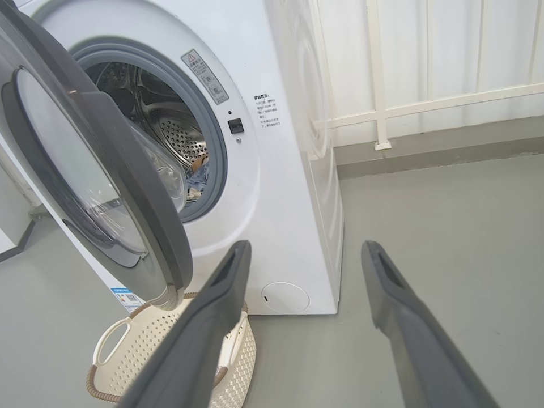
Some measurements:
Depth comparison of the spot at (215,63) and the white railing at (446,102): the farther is the white railing at (446,102).
